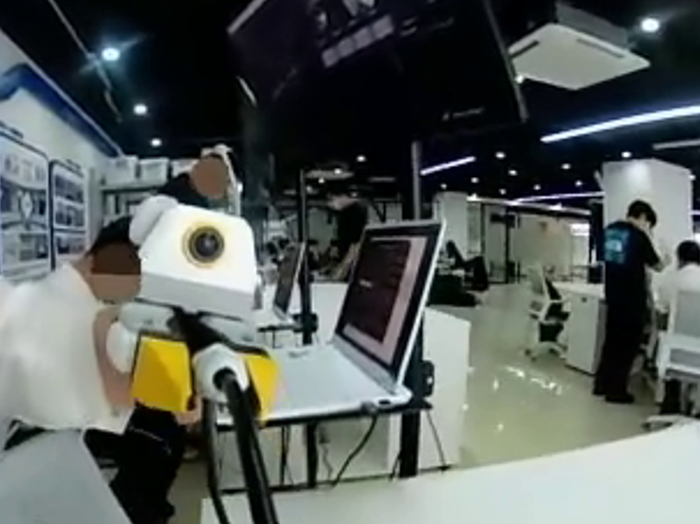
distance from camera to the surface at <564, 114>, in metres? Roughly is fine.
4.42 metres

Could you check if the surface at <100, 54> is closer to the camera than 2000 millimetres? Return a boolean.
false

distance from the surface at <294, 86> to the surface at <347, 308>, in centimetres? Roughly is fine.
42 centimetres

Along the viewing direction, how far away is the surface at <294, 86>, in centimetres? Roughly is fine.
83 centimetres

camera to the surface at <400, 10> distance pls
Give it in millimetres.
574 millimetres

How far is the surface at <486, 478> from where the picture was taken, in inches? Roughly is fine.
27 inches

